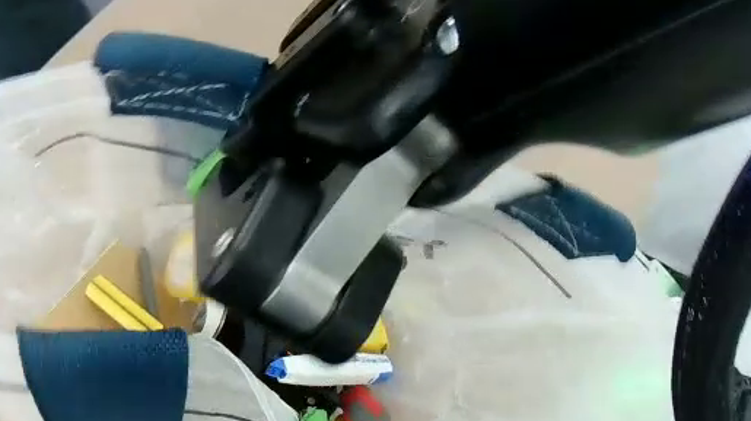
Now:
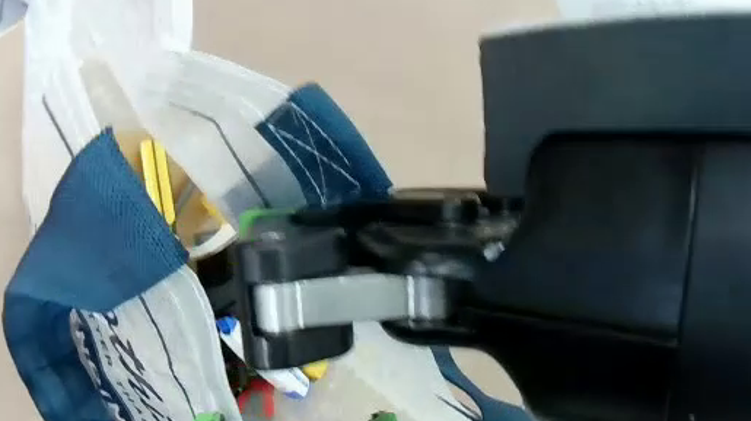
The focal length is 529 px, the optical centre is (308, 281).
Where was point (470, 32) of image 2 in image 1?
hidden
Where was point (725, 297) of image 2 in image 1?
on the gripper
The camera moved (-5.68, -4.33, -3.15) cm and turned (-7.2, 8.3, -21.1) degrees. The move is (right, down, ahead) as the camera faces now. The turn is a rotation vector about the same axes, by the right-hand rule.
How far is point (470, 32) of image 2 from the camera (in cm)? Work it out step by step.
Match in image 1: hidden, so can't triangulate
Estimated depth ≈ 50.2 cm
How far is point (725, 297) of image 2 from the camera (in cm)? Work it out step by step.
Match in image 1: it moves with the camera, so can't triangulate
Estimated depth ≈ 6.0 cm
